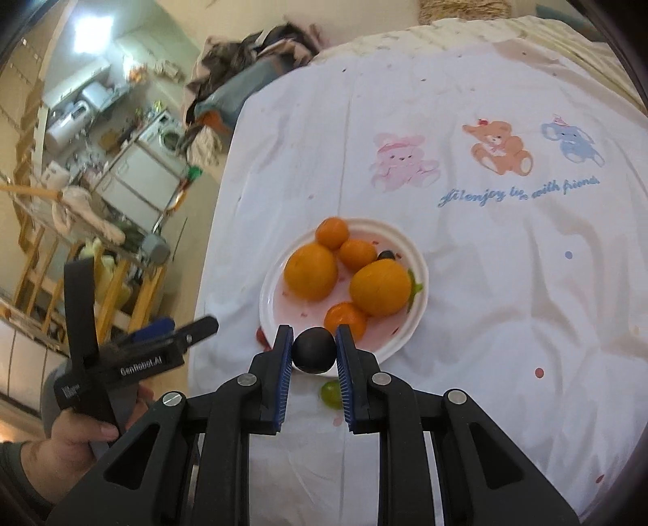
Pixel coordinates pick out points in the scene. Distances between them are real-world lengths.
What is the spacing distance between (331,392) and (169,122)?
122.99 inches

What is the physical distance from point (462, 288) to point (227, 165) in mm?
499

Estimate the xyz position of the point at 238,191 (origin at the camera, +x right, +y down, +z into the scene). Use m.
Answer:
(-0.145, -0.150, 0.447)

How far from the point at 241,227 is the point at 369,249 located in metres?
0.229

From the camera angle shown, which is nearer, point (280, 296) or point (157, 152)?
point (280, 296)

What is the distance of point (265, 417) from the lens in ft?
0.212

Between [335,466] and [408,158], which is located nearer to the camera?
[335,466]

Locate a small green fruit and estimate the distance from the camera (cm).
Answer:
(330, 395), 21.9 cm

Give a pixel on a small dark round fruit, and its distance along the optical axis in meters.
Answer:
(314, 350), 0.111 meters

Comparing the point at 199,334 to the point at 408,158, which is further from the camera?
the point at 408,158

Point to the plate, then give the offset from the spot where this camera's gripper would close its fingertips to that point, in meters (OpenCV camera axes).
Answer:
[419,308], offset (0.100, 0.001, 0.094)

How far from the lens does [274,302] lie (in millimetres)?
307

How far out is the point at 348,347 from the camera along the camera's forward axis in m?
0.097

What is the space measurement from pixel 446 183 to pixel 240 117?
18.70 inches

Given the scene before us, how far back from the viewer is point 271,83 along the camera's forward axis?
2.084 ft

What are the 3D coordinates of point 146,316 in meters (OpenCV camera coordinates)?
(-0.966, 0.268, 1.188)

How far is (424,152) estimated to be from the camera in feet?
1.090

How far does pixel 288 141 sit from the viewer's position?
19.70 inches

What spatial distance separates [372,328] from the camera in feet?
0.820

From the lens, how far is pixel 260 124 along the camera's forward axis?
0.491 m
